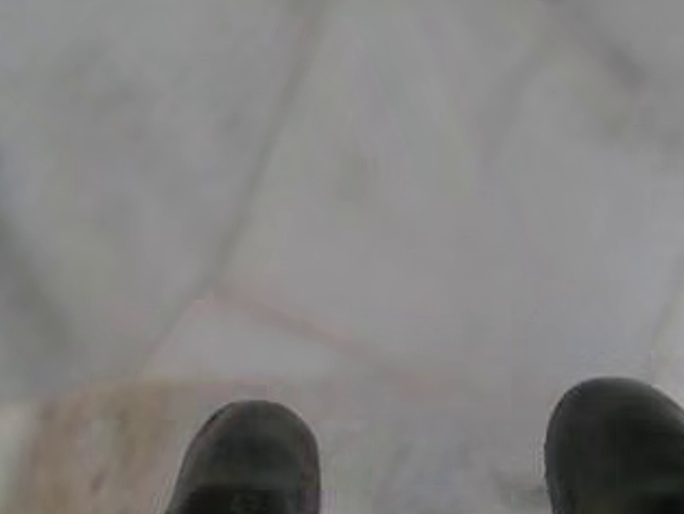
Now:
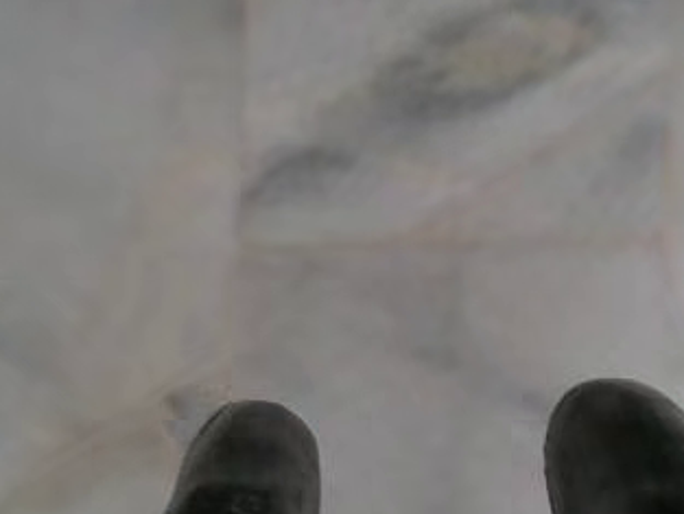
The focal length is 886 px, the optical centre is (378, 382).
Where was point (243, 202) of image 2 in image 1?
out of view
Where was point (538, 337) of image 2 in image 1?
[652, 18]
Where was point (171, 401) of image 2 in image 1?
out of view
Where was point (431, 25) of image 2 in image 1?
out of view
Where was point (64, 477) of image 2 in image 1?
out of view
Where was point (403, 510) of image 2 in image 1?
[465, 119]
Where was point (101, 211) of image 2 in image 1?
out of view
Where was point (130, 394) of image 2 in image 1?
out of view
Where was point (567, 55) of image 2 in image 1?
out of view
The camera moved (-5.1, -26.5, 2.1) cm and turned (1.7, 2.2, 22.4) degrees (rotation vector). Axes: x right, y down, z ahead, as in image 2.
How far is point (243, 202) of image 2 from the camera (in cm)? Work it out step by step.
Same point in image 1: out of view, so can't triangulate
Depth by eye ≈ 62.9 cm
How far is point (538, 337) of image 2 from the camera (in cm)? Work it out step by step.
Same point in image 1: (652, 18)
Lens distortion: small
Without the rotation = (652, 18) rotated by (-1.7, -2.2, -22.4) degrees = (462, -18)
Shift in y = -18 - 337 = -355 px
Pixels from centre = -18 - 382 = -400 px
Depth = (focal length × move down - pixels from centre × move ahead) / shift = (886 × (-26.5) - (-400) × 2.1) / (-355) = (-23479 - (-840)) / (-355) = -22639 / (-355) = 63.8 cm
